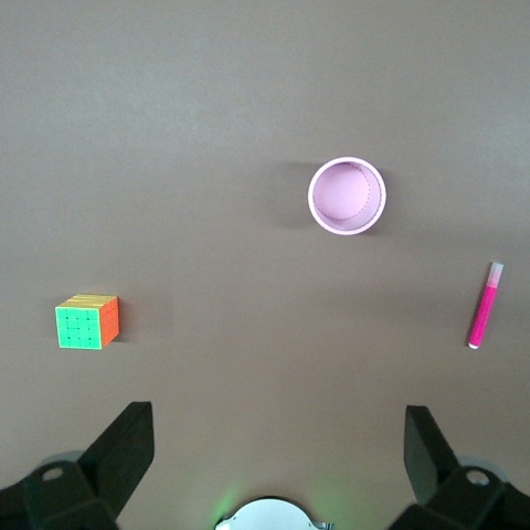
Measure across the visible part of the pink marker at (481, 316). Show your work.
Real span ≈ 13.0 cm
Edge pixels: (472, 348), (498, 263)
Span in pixels = √((498 − 472)² + (348 − 263)²) = 89 px
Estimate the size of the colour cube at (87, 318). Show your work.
Real span ≈ 7.6 cm
Edge pixels: (87, 295), (87, 348)
Span in pixels = 348 − 295 = 53 px
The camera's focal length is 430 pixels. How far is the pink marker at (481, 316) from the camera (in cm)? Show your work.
Distance from the camera = focal length × real span ÷ span in pixels = 430 × 13.0 ÷ 89 = 62.8 cm
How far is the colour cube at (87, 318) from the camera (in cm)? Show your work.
Distance from the camera = focal length × real span ÷ span in pixels = 430 × 7.6 ÷ 53 = 61.7 cm
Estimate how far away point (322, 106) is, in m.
0.565
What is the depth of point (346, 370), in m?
0.655
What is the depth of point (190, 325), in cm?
64.0
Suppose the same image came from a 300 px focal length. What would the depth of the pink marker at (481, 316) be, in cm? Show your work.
Distance from the camera = focal length × real span ÷ span in pixels = 300 × 13.0 ÷ 89 = 43.8 cm
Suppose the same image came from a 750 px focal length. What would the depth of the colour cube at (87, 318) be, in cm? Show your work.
Distance from the camera = focal length × real span ÷ span in pixels = 750 × 7.6 ÷ 53 = 107.5 cm
